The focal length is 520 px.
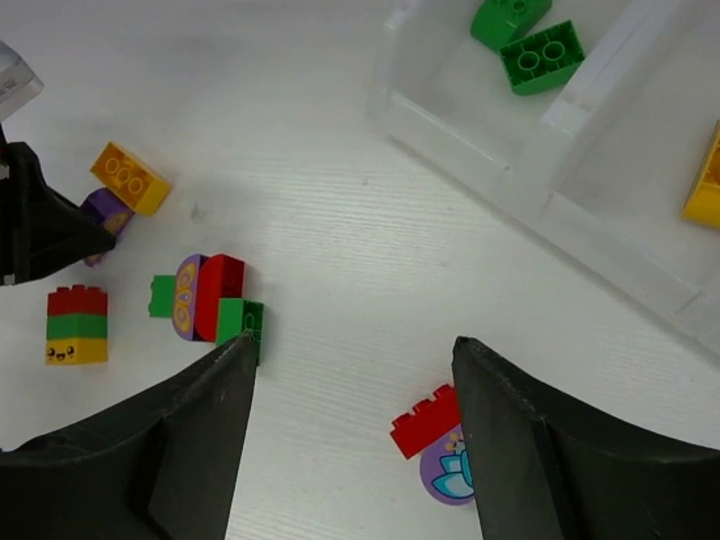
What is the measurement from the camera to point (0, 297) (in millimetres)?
461

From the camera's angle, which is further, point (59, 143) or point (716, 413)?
point (59, 143)

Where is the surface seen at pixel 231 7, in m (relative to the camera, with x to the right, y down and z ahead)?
(-0.109, -0.223, 0.437)

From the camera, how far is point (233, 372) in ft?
0.412

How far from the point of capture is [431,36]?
1.097 feet

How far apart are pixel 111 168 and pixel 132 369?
166 mm

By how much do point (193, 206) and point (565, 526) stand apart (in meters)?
0.391

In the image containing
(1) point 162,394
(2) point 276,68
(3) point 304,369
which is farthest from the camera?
(2) point 276,68

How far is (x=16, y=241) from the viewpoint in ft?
1.110

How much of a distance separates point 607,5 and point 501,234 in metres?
0.166

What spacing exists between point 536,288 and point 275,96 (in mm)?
247

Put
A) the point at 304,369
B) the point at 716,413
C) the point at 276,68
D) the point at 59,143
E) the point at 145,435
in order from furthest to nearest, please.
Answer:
1. the point at 59,143
2. the point at 276,68
3. the point at 304,369
4. the point at 716,413
5. the point at 145,435

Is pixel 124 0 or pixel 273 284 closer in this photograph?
pixel 273 284

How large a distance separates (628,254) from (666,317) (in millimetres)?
42

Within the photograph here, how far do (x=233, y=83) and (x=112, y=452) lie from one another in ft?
1.331

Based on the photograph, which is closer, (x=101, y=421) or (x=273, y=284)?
(x=101, y=421)

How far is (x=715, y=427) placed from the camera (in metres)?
0.290

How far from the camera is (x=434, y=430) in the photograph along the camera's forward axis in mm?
304

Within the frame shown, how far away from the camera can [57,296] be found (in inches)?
15.87

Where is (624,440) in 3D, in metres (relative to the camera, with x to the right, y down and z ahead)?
(0.038, 0.024, 0.073)

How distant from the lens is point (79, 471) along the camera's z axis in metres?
0.058

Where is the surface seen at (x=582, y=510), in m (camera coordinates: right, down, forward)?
(0.028, 0.030, 0.064)

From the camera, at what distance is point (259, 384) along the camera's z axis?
37.4 cm
